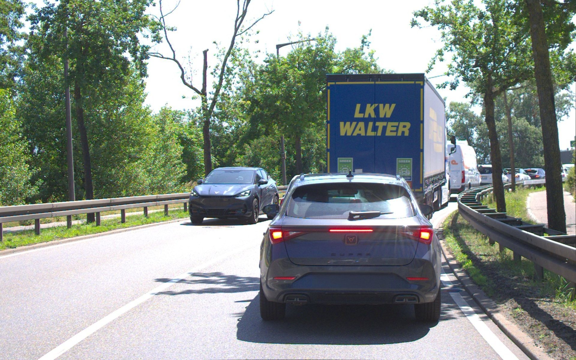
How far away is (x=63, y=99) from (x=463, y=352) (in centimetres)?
3360

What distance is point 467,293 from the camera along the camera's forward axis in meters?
12.3

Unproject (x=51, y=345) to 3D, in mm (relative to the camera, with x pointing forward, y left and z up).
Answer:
(8686, 1982, -1421)

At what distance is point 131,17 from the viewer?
27.2 metres

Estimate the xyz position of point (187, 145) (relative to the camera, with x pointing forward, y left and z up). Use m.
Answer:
(49.51, 4.75, 1.48)

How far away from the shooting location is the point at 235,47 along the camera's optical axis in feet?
129

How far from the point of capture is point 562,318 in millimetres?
9174

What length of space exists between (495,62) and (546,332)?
18.2 meters

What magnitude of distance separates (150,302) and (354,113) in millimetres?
16027

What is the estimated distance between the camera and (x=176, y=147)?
1933 inches

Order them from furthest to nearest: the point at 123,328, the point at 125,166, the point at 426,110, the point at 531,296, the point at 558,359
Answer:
the point at 125,166 > the point at 426,110 > the point at 531,296 > the point at 123,328 > the point at 558,359

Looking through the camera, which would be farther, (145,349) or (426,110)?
(426,110)

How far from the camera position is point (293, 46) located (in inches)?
1995

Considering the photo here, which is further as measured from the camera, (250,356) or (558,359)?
(250,356)

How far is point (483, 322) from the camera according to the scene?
10.0 metres

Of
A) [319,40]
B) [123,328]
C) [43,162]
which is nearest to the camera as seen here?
[123,328]

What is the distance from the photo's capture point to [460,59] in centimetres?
2599

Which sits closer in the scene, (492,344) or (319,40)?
(492,344)

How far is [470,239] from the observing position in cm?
1918

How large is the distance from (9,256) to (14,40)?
3718cm

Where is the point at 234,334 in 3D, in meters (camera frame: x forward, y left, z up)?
(9.31, 0.47, -1.42)

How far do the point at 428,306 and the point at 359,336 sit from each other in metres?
0.68

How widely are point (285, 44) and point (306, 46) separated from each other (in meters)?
7.74
